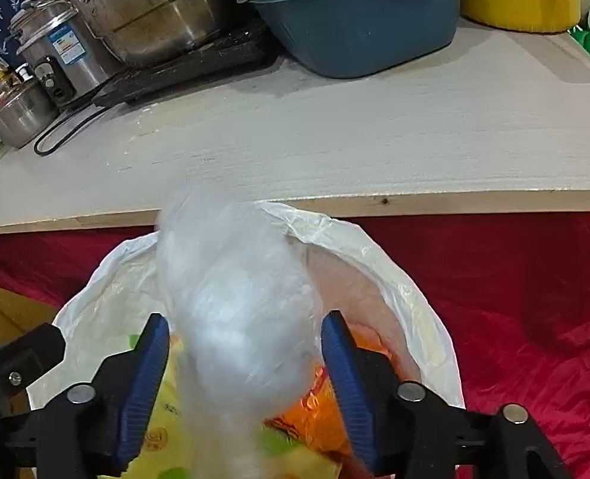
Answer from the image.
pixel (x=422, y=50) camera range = 0.290 meters.
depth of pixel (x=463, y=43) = 0.299 meters.
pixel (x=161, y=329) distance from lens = 0.110 meters.
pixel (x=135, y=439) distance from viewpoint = 0.072 meters.
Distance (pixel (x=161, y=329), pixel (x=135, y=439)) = 0.043 meters.
